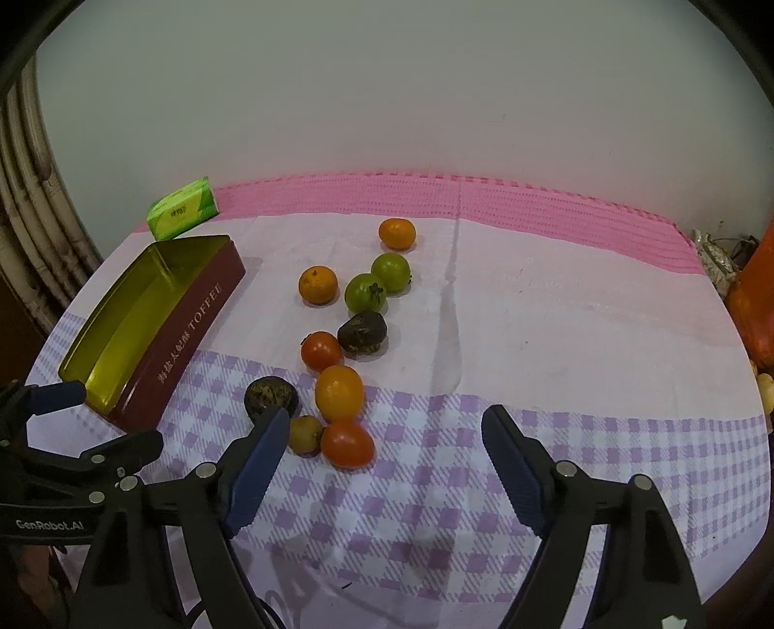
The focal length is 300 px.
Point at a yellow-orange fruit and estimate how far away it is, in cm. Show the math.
Pixel: (338, 392)
Edges: (314, 396), (363, 388)
Size in pixels = sqrt((363 - 314)^2 + (396 - 388)^2) = 50 px
Actual size ≈ 3.3 cm
Distance = focal length * actual size / size in pixels = 300 * 3.3 / 50 = 19.8 cm
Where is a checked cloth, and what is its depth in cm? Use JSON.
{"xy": [532, 349], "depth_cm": 22.7}
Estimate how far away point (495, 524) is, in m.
0.14
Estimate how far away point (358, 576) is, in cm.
13.2
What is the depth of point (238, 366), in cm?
23.3
